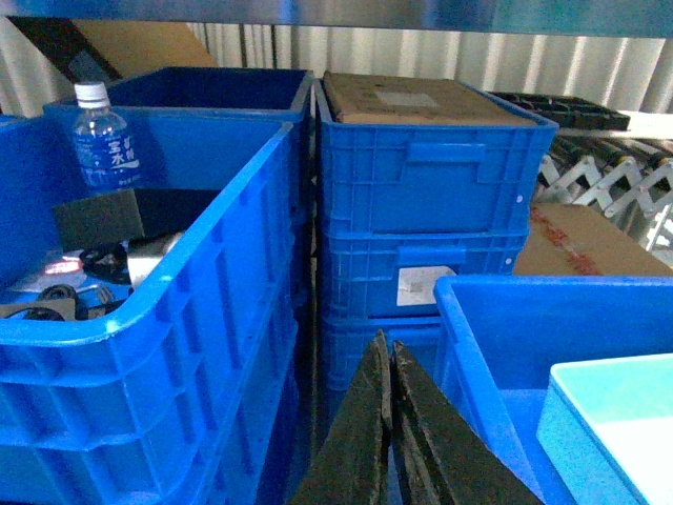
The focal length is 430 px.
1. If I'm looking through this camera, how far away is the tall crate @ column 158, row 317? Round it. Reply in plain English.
From the lens, the tall crate @ column 158, row 317 is about 21 cm away.
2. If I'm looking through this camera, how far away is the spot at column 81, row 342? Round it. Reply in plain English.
From the lens, the spot at column 81, row 342 is about 17 cm away.
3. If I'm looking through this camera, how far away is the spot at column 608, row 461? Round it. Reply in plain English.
From the lens, the spot at column 608, row 461 is about 37 cm away.
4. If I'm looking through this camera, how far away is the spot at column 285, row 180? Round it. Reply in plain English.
From the lens, the spot at column 285, row 180 is about 52 cm away.
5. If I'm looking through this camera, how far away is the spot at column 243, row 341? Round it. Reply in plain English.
From the lens, the spot at column 243, row 341 is about 39 cm away.
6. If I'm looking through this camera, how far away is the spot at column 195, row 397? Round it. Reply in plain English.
From the lens, the spot at column 195, row 397 is about 27 cm away.
